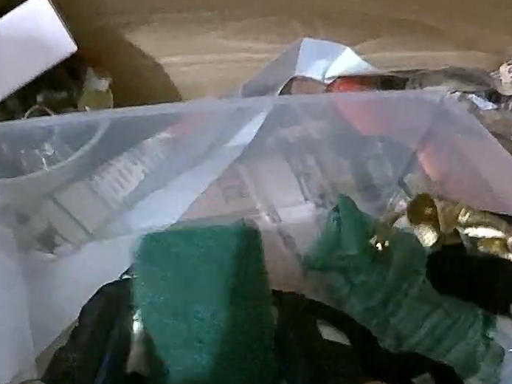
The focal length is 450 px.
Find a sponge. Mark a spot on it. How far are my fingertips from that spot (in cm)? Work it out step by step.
Where the fingertips would meet: at (204, 310), depth ≈ 13.1 cm
Sponge: at (199, 283), depth ≈ 11.1 cm
Forward = object depth - fingertip depth = 11.1 - 13.1 = -2.0 cm
Right of the fingertips ≈ -0.1 cm
Down from the fingertips ≈ -1.2 cm
Straight-line distance = sqrt(forward^2 + right^2 + down^2) = sqrt((-2.0)^2 + (-0.1)^2 + (-1.2)^2) = 2.3 cm
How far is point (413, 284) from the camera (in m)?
0.18
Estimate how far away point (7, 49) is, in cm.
18.8
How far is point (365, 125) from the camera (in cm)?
23.6
